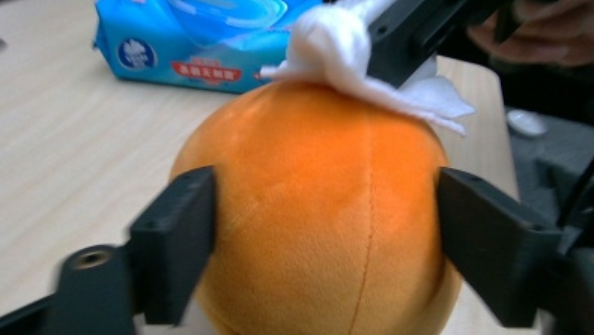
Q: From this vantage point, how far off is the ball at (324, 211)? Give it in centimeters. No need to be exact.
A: ~8 cm.
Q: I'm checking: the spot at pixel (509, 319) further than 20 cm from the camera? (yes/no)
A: No.
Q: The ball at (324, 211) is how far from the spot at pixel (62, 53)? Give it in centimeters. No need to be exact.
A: ~37 cm.
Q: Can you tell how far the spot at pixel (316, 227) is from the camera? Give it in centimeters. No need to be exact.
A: ~8 cm.
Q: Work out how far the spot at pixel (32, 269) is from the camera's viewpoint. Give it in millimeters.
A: ~174 mm.
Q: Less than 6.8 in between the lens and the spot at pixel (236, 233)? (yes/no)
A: Yes.
